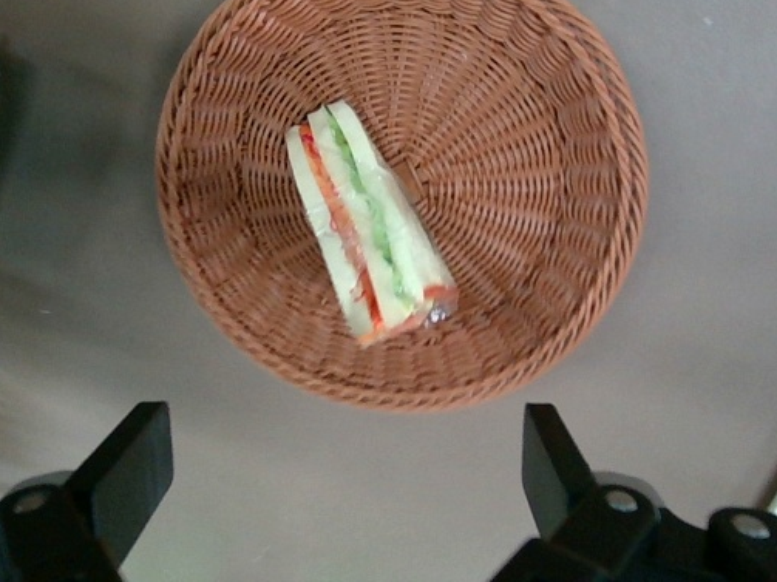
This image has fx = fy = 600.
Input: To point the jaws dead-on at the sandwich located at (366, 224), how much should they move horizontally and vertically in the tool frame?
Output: Shift 0.3 centimetres left and 2.3 centimetres up.
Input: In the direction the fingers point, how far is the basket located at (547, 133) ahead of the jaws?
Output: The basket located at (547, 133) is 23.0 centimetres ahead.
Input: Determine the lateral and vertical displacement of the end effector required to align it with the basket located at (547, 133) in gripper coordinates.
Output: Move 10.9 centimetres right and 7.0 centimetres up.
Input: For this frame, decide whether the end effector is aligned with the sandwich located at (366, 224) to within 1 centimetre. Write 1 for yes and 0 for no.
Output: 0
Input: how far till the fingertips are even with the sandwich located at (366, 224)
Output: I'd say 16.5 centimetres.
